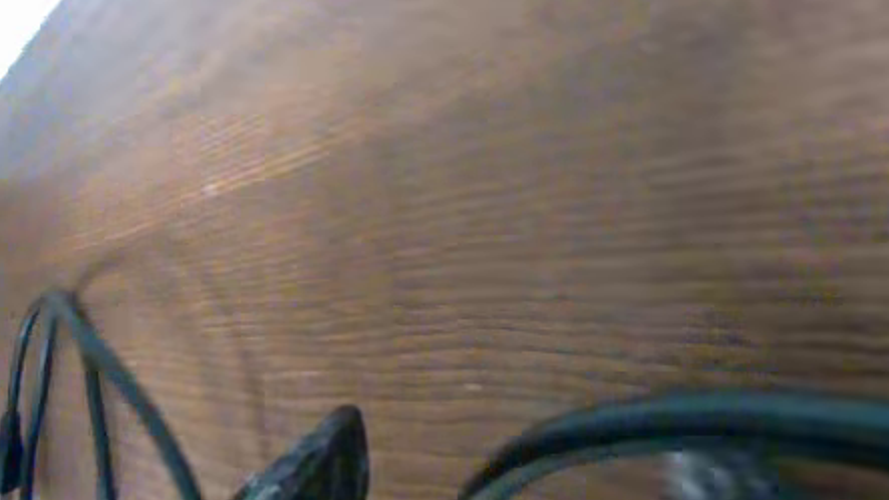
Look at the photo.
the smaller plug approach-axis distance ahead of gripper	8.3 in
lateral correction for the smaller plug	Left
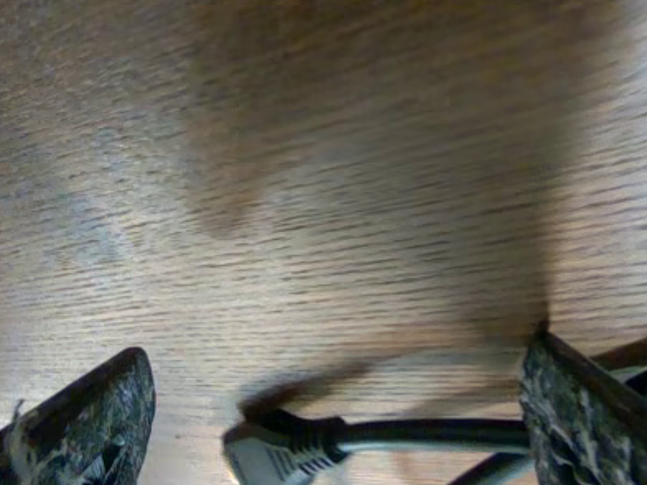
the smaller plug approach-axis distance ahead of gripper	1.1 in
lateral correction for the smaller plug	Left
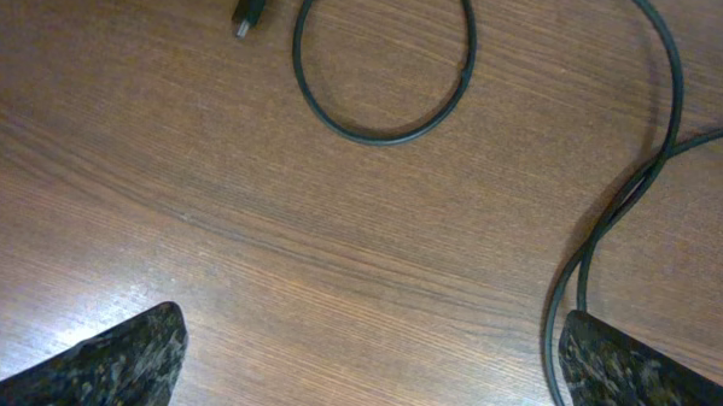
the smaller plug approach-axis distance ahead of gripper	8.7 in
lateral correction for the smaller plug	Left
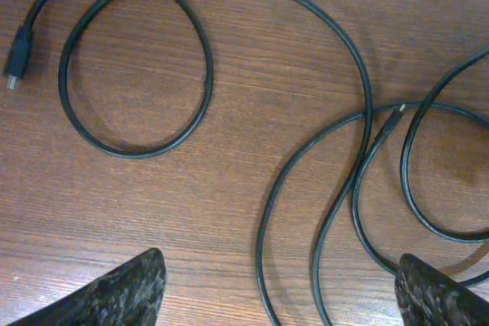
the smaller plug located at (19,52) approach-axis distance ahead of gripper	6.9 in
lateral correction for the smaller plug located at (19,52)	Left
